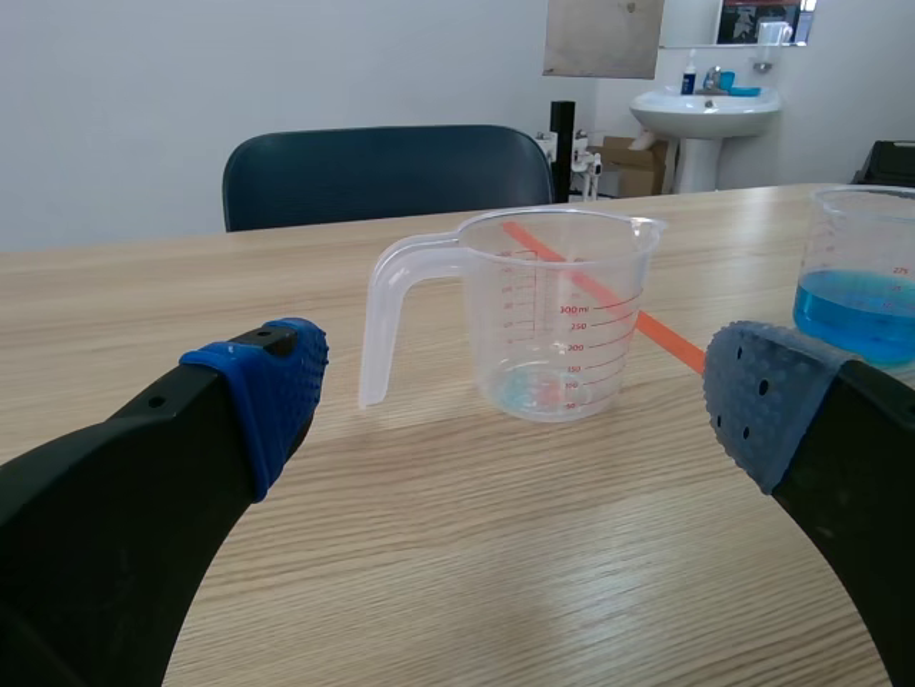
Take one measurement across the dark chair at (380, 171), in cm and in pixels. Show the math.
True span ≈ 43.4 cm
Endpoints: (222, 185), (548, 157)
Span in the image = √((548 - 222)² + (185 - 157)²) = 327 px
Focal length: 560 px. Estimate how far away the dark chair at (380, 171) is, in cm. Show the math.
Depth = focal length × true span / span in the image = 560 × 43.4 / 327 = 74.3 cm
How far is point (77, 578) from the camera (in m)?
0.06
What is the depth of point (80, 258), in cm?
50.2
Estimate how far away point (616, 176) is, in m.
2.47
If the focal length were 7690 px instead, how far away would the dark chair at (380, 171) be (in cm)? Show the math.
Depth = focal length × true span / span in the image = 7690 × 43.4 / 327 = 1020.6 cm
